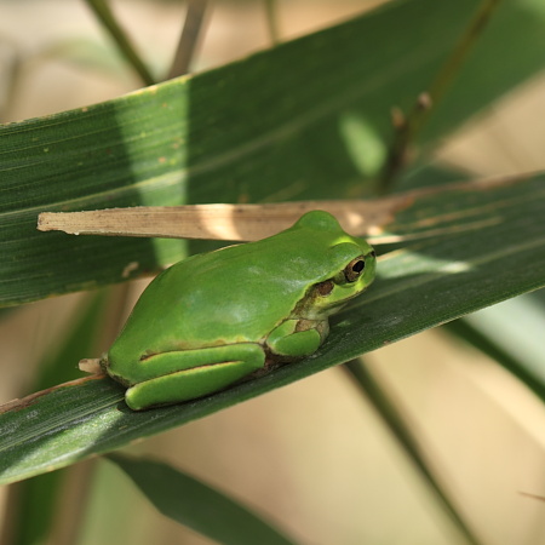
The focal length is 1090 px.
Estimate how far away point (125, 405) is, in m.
0.128
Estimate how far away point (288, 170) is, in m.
0.166
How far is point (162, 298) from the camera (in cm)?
13.1
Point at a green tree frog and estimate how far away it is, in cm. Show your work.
Location: (236, 313)
Edge pixels: (110, 376), (367, 245)
Apparent size = sqrt((367 - 110)^2 + (376 - 245)^2) = 288 px
Real size ≈ 3.5 cm
Distance from the camera = focal length * real size / apparent size = 1090 * 3.5 / 288 = 13.2 cm
